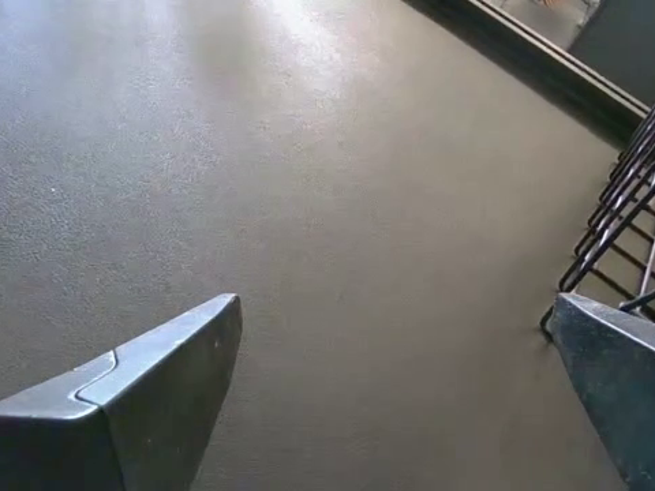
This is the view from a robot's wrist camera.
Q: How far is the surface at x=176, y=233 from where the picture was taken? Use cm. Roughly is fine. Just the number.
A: 15
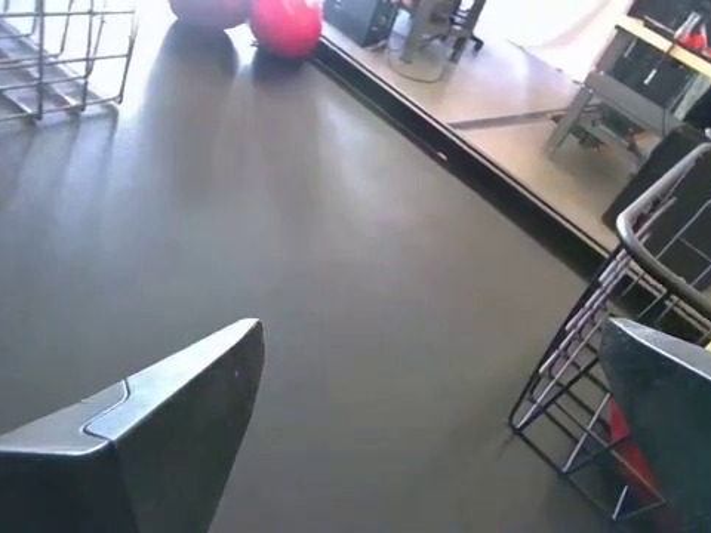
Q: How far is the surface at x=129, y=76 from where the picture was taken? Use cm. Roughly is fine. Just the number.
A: 36
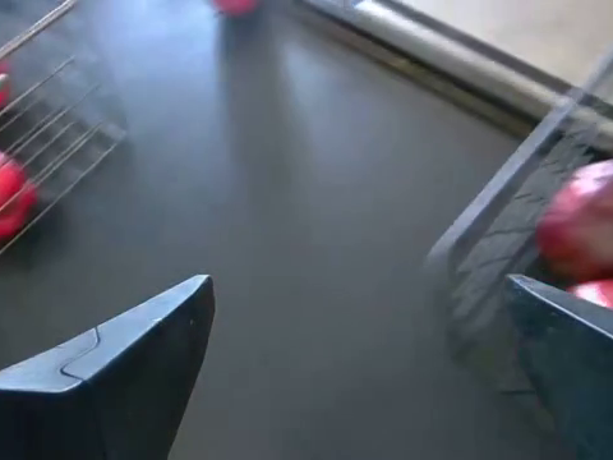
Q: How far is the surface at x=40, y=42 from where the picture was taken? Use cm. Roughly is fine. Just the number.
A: 46
